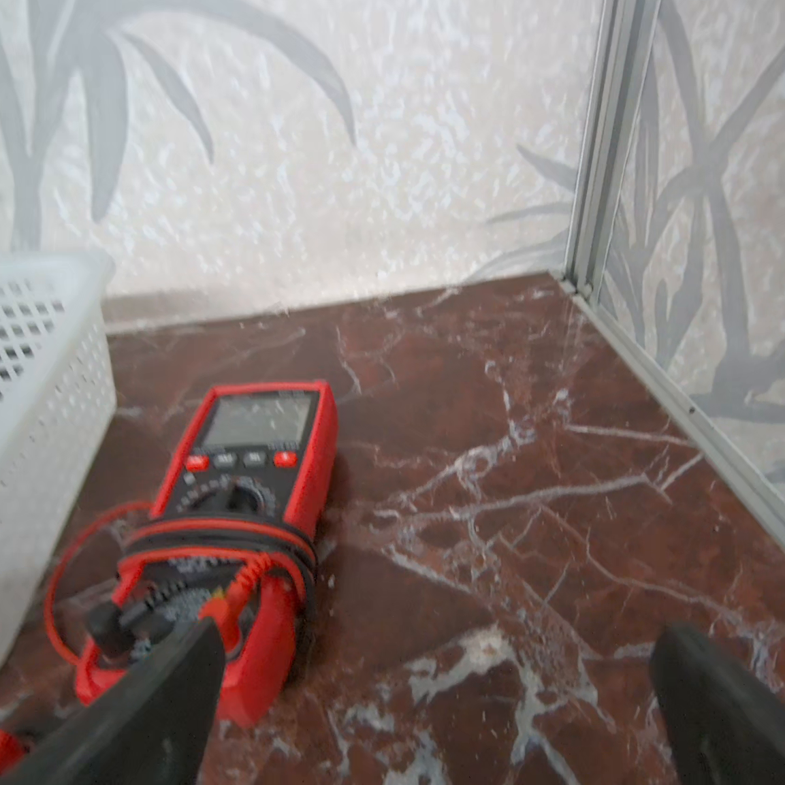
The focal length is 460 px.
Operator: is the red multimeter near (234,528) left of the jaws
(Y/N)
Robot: Y
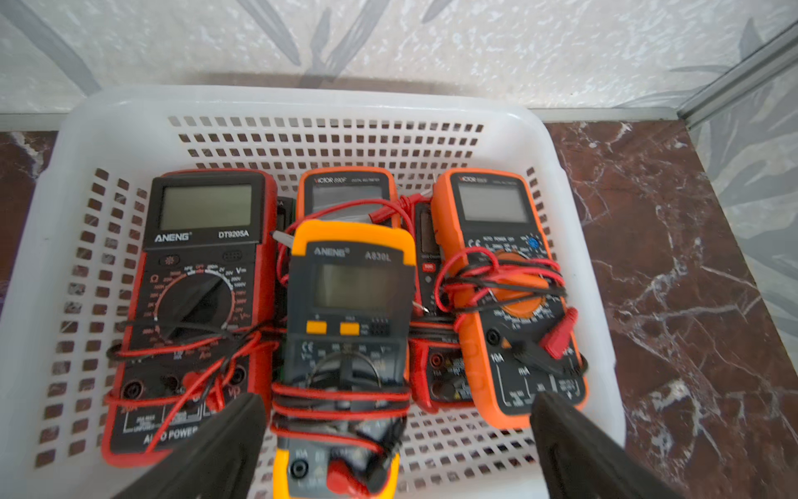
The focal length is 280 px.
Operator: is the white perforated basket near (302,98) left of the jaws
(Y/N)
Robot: Y
